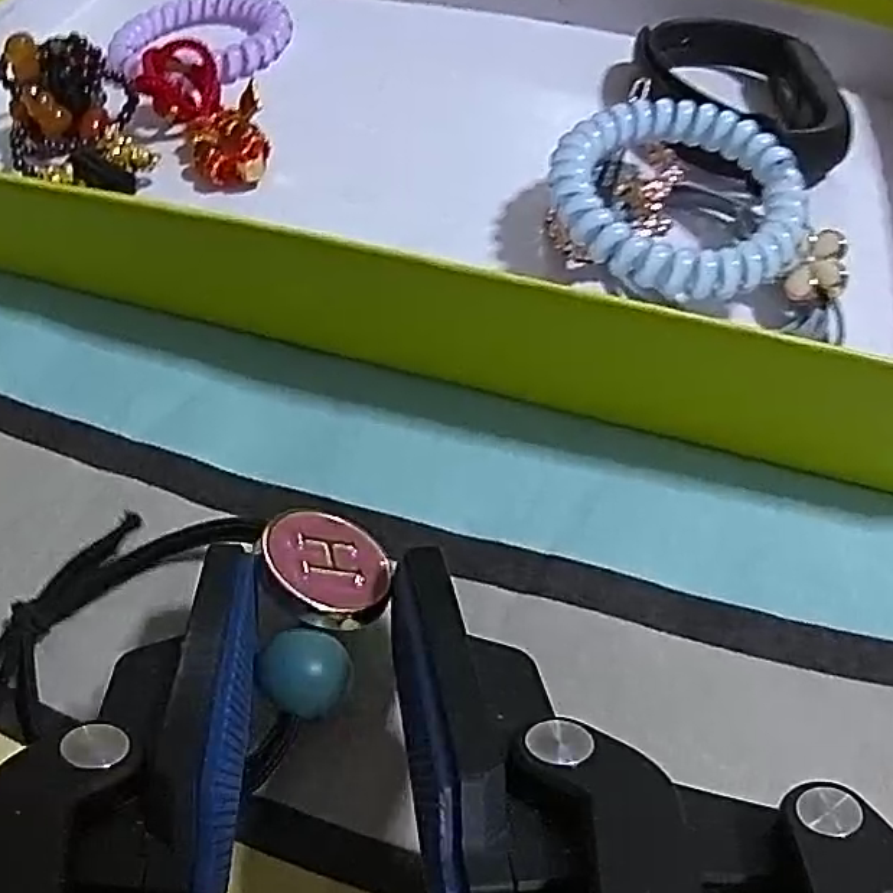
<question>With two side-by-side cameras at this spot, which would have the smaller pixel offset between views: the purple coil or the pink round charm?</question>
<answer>The purple coil.</answer>
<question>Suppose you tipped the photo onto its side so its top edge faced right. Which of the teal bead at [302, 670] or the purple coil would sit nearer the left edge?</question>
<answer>The teal bead.</answer>
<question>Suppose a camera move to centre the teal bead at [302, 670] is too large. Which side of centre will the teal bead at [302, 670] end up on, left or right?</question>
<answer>Right.</answer>
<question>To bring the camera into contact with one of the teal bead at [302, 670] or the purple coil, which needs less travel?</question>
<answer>The teal bead.</answer>
